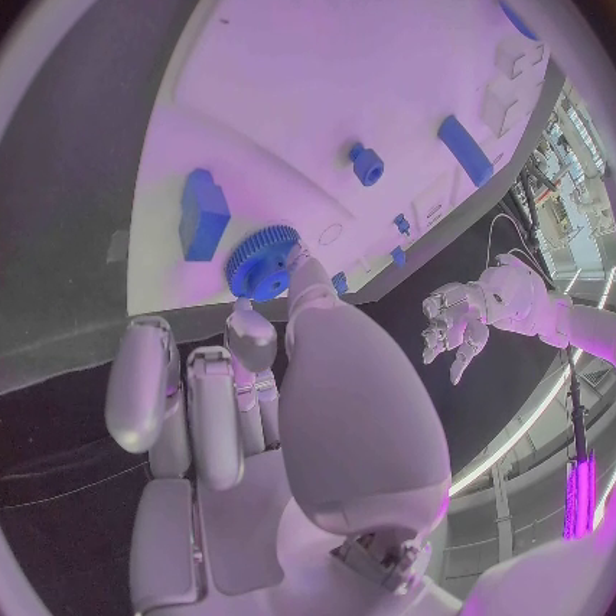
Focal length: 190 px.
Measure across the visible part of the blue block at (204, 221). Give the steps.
True size ≈ 3.0 cm
Edge pixels: (204, 170), (204, 260)
Size in the image = 260 - 170 = 90 px
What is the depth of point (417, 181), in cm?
14.3
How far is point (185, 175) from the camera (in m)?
0.063
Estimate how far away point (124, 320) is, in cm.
11.1
